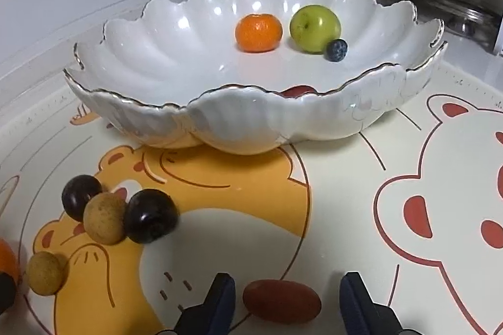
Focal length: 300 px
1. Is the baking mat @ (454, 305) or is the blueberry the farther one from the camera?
the blueberry
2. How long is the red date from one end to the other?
1.3 in
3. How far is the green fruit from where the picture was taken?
9.5 in
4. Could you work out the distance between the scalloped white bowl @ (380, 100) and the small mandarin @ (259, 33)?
6.9 in
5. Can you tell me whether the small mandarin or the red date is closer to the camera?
the red date
